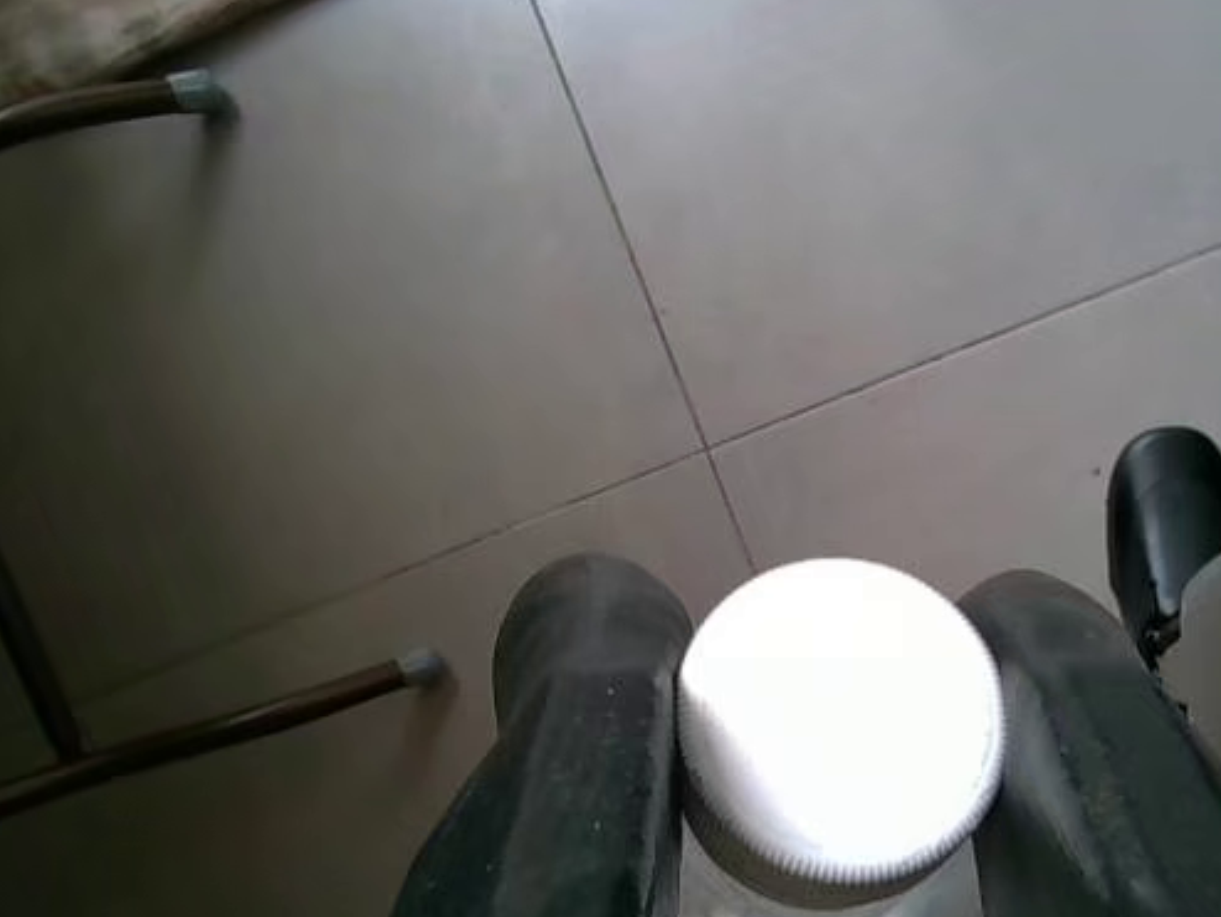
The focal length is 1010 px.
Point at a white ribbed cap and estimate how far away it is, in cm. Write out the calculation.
Pixel: (839, 690)
Edges: (842, 559), (842, 886)
Span in the image = 886 − 559 = 327 px
Real span ≈ 2.7 cm
Depth = focal length × real span ÷ span in the image = 1010 × 2.7 ÷ 327 = 8.3 cm
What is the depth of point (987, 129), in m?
0.60
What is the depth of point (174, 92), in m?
0.65
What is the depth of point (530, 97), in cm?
64.5
